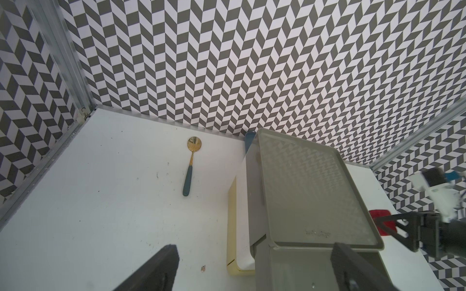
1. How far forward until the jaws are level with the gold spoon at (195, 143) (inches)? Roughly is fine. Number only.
16
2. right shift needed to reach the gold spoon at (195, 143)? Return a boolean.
false
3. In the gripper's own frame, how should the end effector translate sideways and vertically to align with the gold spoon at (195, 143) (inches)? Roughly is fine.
left 6, down 4
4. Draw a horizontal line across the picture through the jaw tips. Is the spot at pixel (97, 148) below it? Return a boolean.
false
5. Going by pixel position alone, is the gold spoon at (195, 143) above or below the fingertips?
above
